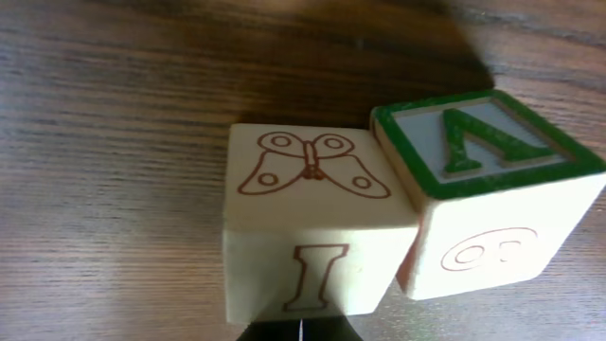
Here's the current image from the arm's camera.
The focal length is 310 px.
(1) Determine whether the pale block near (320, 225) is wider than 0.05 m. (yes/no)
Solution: No.
